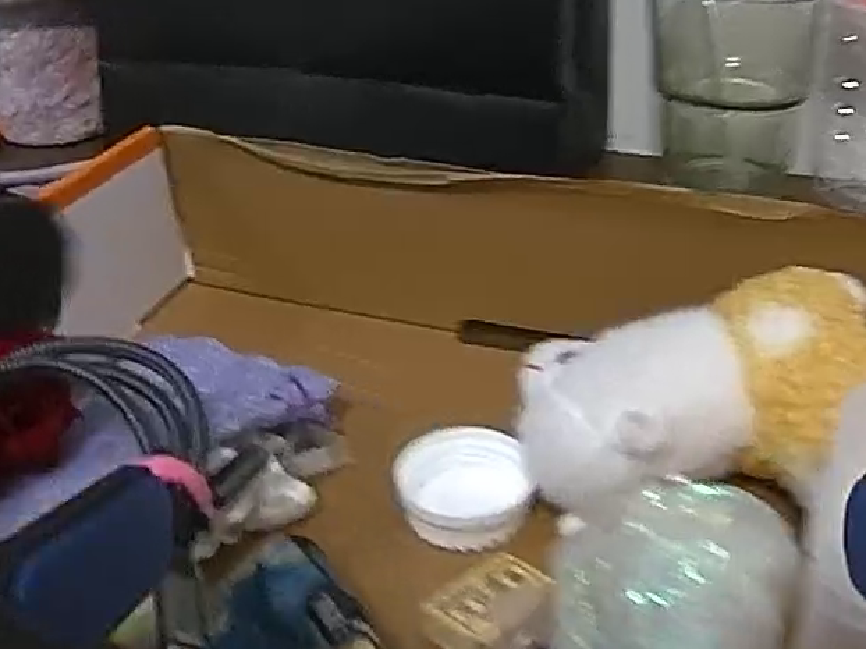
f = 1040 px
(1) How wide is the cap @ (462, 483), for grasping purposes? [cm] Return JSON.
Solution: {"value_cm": 4.1}
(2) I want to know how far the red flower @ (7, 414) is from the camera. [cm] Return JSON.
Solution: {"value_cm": 28.8}
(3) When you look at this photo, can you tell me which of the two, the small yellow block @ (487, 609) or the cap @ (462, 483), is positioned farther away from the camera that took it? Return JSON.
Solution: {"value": "cap"}
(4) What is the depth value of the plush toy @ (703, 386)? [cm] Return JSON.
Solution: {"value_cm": 28.8}
